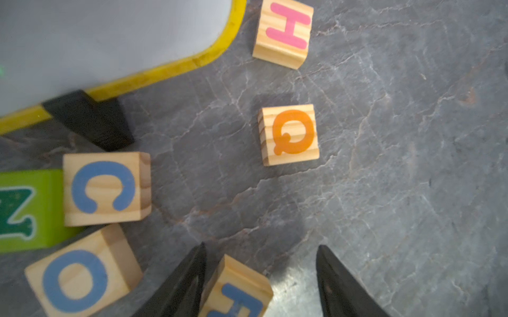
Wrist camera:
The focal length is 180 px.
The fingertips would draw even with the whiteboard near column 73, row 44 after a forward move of 0.6 cm.
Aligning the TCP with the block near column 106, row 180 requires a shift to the left.
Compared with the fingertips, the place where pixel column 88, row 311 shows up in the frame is lower.
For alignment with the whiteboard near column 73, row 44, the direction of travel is left.
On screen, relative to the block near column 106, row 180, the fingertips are lower.
